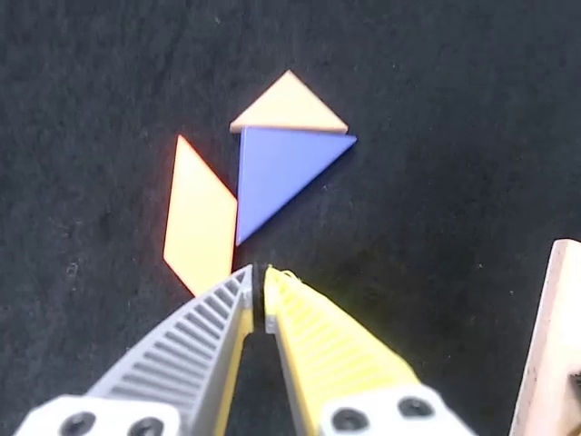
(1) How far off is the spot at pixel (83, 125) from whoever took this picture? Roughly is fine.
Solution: 0.16 m.
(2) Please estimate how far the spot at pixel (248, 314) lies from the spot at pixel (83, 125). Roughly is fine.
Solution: 0.10 m.
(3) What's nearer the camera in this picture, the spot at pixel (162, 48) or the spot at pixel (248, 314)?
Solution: The spot at pixel (248, 314).
